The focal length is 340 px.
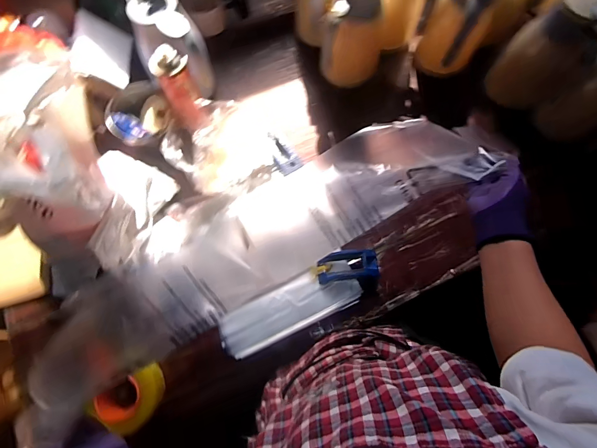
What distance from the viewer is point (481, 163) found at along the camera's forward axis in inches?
21.61

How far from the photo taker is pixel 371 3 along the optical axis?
702 millimetres

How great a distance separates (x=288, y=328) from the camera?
714 millimetres

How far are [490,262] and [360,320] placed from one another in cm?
32.0

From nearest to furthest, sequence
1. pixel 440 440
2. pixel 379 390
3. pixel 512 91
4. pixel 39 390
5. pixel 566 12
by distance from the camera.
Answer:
pixel 440 440
pixel 379 390
pixel 39 390
pixel 566 12
pixel 512 91

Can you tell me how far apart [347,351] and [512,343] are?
0.225 metres

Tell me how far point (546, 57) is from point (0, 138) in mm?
1104

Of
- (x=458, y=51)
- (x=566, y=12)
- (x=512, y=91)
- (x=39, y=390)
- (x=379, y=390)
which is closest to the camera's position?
(x=379, y=390)

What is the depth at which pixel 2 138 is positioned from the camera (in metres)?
0.617

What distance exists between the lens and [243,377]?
0.857 meters

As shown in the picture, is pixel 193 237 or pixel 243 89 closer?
pixel 193 237

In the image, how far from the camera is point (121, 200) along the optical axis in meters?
0.663

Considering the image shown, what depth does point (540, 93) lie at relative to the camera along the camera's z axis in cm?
83.4

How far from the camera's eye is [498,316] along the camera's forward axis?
0.455 m

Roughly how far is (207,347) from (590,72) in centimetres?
101.7

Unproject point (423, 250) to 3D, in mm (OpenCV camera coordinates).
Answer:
(278, 60, 765)

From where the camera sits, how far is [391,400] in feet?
1.033

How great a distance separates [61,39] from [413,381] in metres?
0.915

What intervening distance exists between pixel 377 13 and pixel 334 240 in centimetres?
50.7

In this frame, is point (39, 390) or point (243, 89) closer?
point (39, 390)

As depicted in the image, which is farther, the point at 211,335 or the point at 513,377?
the point at 211,335

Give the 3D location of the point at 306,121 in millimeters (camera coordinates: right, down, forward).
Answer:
(19, -252, 847)

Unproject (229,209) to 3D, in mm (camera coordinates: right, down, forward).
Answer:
(-155, -33, 767)
